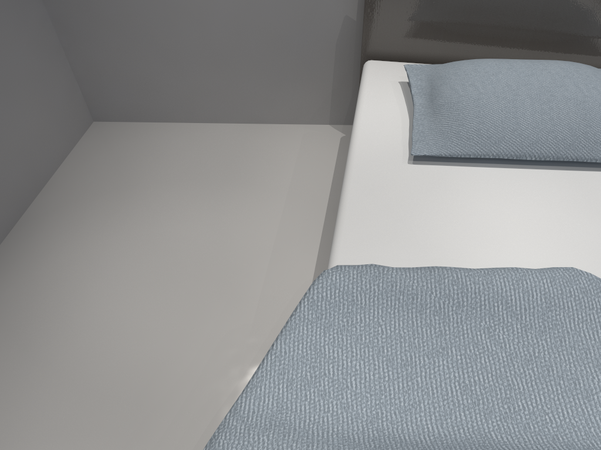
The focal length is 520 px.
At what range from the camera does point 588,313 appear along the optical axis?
1174 mm

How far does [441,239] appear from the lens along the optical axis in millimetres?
1380

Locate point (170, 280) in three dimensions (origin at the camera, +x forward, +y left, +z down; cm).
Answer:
(184, 46, 20)

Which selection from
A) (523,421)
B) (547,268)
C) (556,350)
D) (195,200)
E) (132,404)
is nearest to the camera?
(523,421)

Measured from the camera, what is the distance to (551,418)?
1.04 meters

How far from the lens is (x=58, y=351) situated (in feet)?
5.49

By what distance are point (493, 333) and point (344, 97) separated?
4.47ft

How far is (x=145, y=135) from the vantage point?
2.35 m

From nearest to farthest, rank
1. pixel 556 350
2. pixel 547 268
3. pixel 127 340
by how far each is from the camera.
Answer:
pixel 556 350
pixel 547 268
pixel 127 340

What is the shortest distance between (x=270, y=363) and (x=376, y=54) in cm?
129

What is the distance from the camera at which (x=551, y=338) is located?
1.15m

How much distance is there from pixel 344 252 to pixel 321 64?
1056 millimetres

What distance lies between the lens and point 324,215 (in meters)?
2.01

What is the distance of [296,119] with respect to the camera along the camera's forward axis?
2350 mm

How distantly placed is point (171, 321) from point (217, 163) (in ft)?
2.51

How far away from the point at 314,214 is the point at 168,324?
69 centimetres

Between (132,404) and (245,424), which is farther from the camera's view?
(132,404)

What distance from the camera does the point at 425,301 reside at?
118cm

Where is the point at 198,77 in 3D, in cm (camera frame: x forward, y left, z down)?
(221, 43, -63)

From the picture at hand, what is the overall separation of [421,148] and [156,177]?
3.78ft

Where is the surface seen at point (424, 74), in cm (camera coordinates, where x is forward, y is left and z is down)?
(172, -41, -50)

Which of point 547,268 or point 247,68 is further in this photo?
point 247,68

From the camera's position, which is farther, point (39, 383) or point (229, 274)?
point (229, 274)
